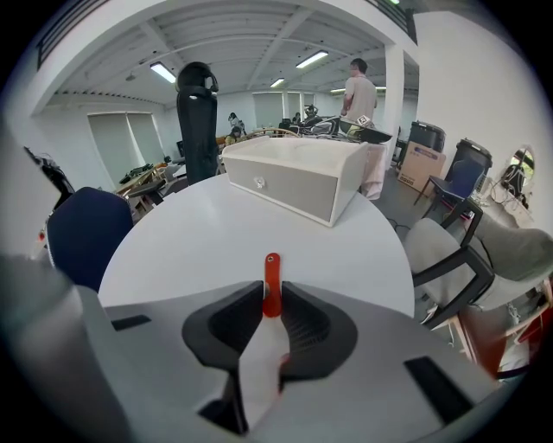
which farther the utility knife at x=271, y=291 or the round white table at x=216, y=233 ... round white table
the spot at pixel x=368, y=137 camera depth (millimetres) ... 699
farther from camera (the spot at pixel x=345, y=281 vs the spot at pixel x=239, y=244) ... spot at pixel x=239, y=244
front-most of the spot at pixel x=316, y=105, the spot at pixel x=276, y=199 ... spot at pixel x=276, y=199
estimated 3D distance, the round white table at x=216, y=233 to the spot at pixel x=276, y=199 (millimetres) ... 101
nearest to cam (the spot at pixel x=326, y=216|the spot at pixel x=308, y=131) ... spot at pixel x=326, y=216
distance the spot at pixel x=316, y=105 to the spot at pixel x=308, y=131 (millimetres) ... 5109
